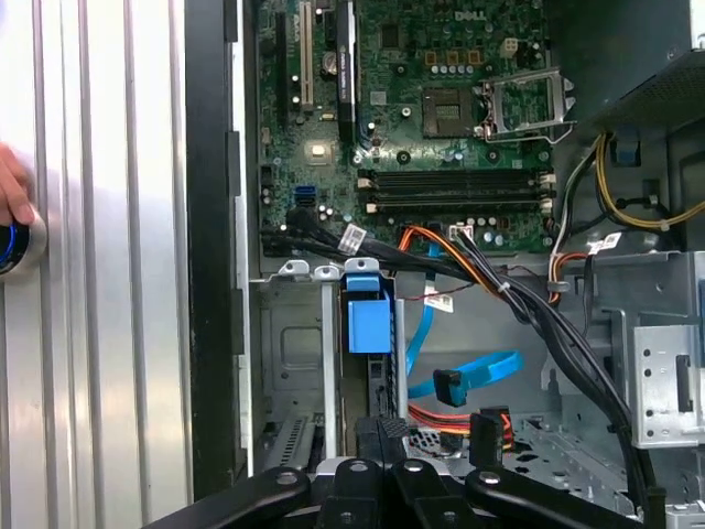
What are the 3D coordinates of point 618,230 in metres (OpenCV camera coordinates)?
(0.227, -0.033, 0.366)

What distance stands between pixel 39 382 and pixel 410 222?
34.6cm

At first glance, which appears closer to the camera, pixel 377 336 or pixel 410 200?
pixel 377 336

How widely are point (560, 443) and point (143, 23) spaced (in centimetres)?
49.8

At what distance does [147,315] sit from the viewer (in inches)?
14.84

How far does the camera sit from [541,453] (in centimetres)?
31.4

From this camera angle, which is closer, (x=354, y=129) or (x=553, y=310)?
(x=553, y=310)

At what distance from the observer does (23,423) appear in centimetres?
37.3

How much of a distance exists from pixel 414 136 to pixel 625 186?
189 mm

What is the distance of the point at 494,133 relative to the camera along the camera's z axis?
1.175 feet

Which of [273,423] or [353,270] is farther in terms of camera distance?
[273,423]

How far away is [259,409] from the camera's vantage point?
334 millimetres

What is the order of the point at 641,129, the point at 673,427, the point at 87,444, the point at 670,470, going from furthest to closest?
the point at 87,444 > the point at 641,129 > the point at 670,470 > the point at 673,427

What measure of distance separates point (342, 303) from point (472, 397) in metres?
0.211

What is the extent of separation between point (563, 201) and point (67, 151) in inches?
16.92

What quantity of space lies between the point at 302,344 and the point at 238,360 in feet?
0.547

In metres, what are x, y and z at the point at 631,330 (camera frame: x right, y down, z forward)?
(0.142, 0.030, 0.218)

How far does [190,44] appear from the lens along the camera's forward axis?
8.09 inches

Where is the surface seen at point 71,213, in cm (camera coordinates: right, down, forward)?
(-24.5, -4.9, 38.0)

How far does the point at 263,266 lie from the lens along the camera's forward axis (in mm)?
368

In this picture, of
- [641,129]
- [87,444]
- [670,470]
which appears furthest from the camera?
[87,444]

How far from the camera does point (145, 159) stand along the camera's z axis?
381 mm

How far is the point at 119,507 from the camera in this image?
0.372 meters
